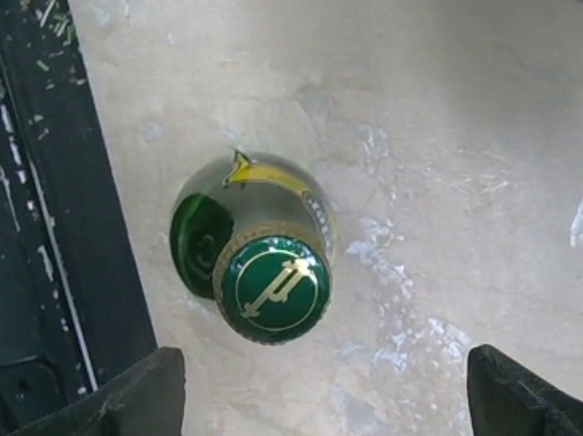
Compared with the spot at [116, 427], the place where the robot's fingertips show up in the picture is higher.
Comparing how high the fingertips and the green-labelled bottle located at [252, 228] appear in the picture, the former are lower.
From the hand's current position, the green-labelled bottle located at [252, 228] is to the left.
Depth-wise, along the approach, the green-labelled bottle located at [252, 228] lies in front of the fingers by 21 mm.
